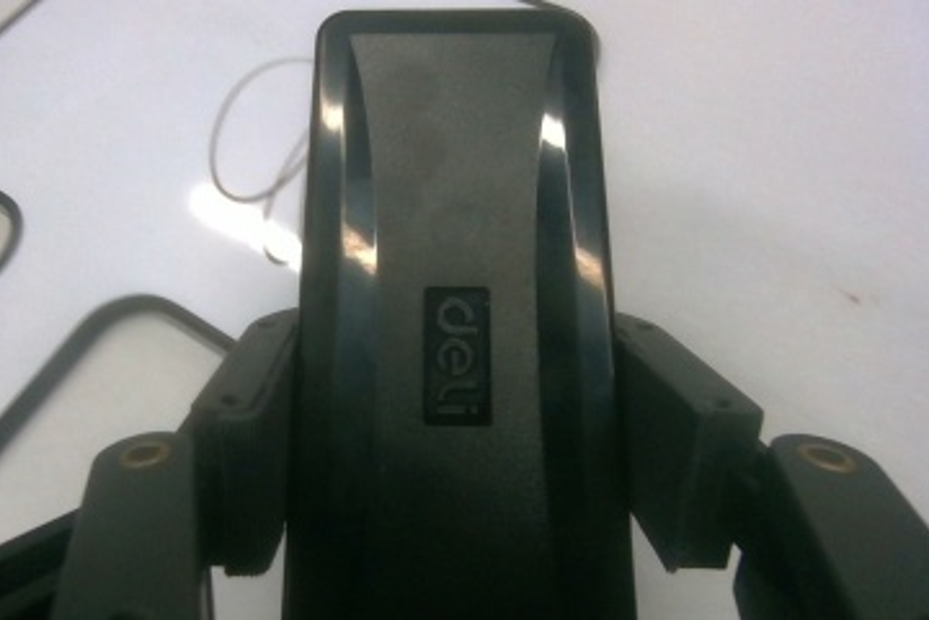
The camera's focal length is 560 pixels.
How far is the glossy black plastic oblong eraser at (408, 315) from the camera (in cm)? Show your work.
Physical span ~ 4.3 cm
Endpoints: (300, 315), (610, 315)
Apparent span = 610 - 300 = 310 px
Depth = focal length * physical span / apparent span = 560 * 4.3 / 310 = 7.8 cm
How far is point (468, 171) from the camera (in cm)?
8.2
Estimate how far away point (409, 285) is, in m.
0.079
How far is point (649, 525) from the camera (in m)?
0.073
